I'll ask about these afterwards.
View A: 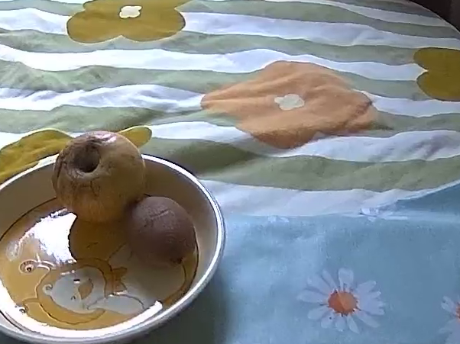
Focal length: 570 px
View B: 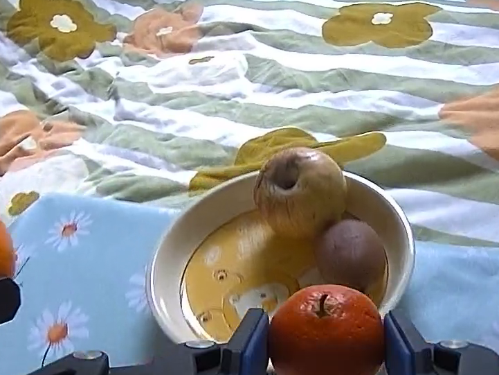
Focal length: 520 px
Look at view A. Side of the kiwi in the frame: left.
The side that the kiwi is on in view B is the right.
